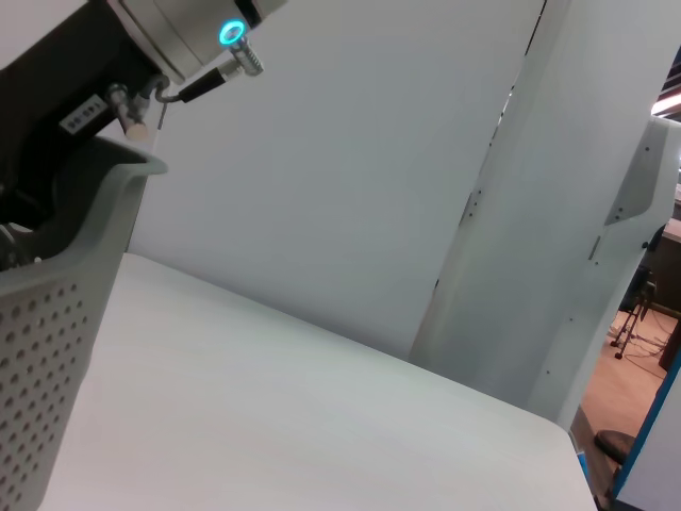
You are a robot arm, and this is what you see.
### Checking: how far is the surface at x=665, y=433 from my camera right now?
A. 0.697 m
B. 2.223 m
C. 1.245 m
B

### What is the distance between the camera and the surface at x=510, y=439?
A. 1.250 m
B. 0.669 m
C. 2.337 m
B

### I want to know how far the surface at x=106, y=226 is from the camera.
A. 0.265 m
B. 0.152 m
A

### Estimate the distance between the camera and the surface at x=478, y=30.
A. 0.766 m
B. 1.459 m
A

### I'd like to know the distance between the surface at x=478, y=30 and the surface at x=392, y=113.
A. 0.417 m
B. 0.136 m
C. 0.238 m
B

